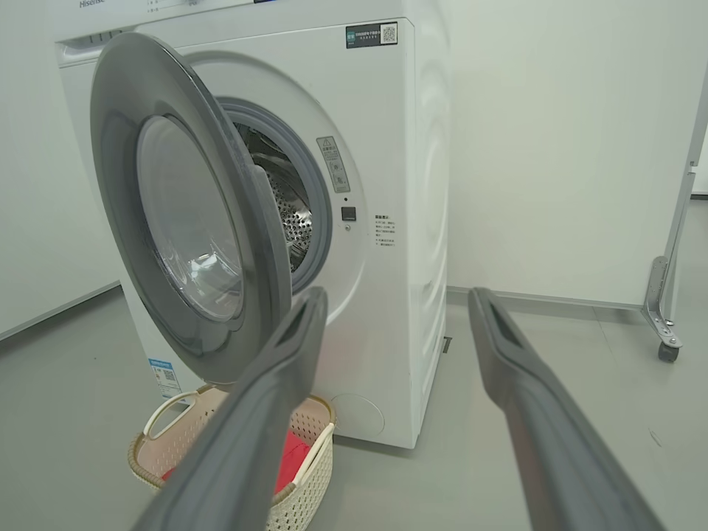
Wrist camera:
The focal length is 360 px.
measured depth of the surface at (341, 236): 0.557 m
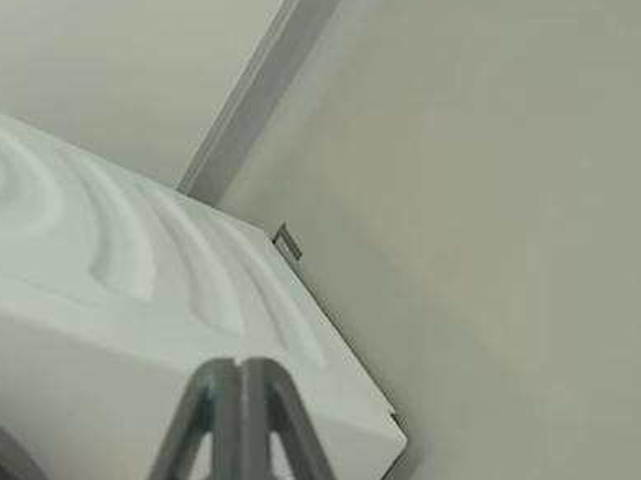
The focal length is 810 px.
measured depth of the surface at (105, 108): 1.089 m
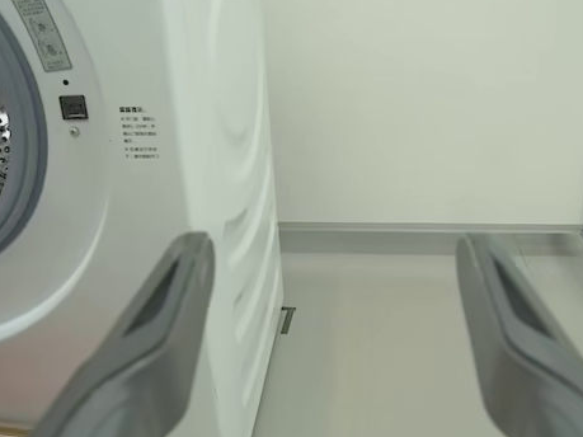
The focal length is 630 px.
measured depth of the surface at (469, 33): 1.062 m
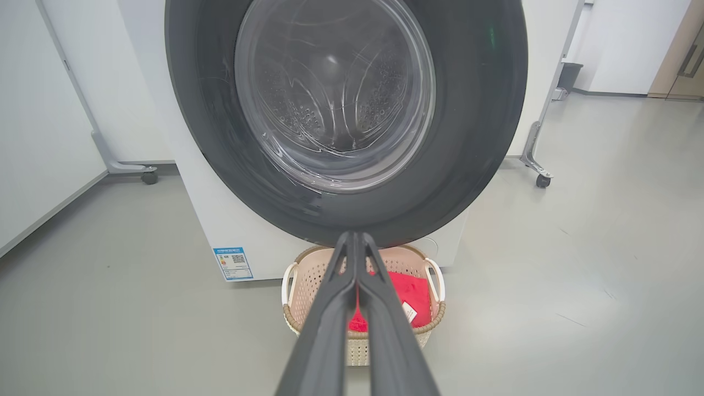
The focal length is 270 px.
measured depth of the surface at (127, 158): 0.971 m
